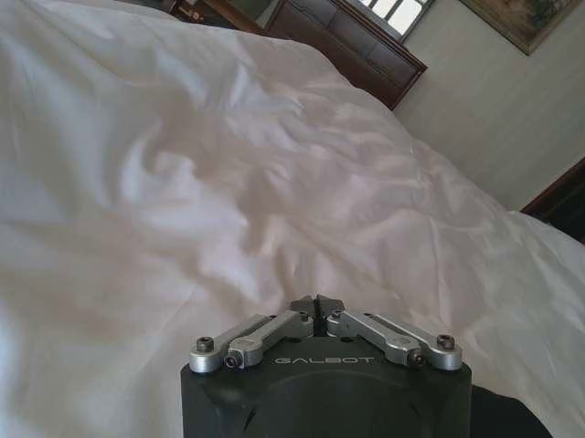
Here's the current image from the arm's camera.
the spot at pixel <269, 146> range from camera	17.0 in.
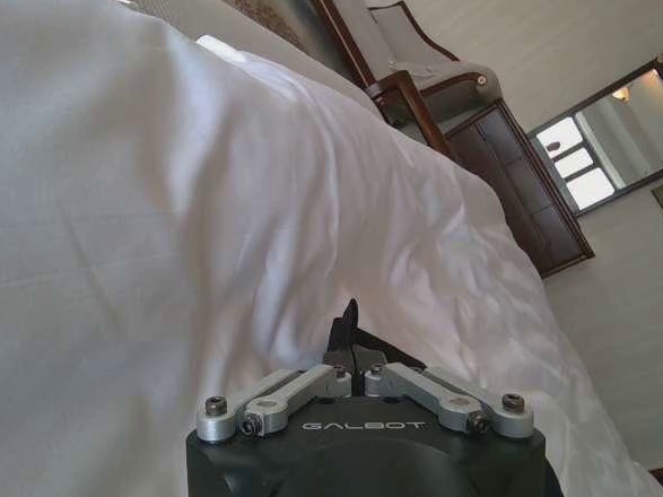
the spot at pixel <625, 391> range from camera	120.6 in.
